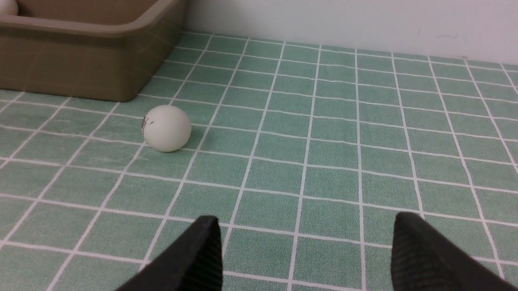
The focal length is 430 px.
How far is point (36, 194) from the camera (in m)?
0.318
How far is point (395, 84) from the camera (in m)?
0.505
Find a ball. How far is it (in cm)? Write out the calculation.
Position in the image: (165, 125)
Endpoints: (141, 128), (191, 128)
Apparent size = 191 - 141 = 50 px
Real size ≈ 3.9 cm
Depth = focal length * real size / apparent size = 430 * 3.9 / 50 = 33.5 cm
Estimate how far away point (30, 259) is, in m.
0.273
